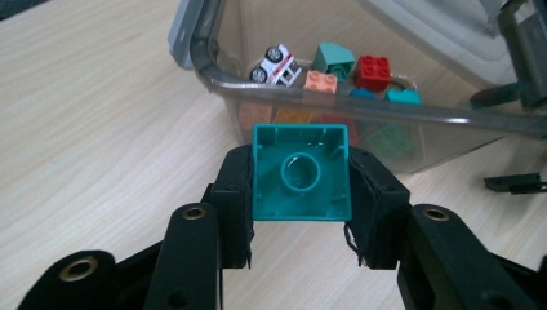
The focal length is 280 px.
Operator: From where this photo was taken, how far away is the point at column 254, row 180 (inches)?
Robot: ~3.8 inches.
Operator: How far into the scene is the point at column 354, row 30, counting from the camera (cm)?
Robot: ~35.6 centimeters.
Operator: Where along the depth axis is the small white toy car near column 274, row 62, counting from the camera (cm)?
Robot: ~26.7 centimeters.
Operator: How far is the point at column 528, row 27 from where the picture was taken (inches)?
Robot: ~8.1 inches.
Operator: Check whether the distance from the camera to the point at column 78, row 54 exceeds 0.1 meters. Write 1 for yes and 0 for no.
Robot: 1
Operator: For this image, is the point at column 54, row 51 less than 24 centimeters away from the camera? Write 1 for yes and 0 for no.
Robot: 0
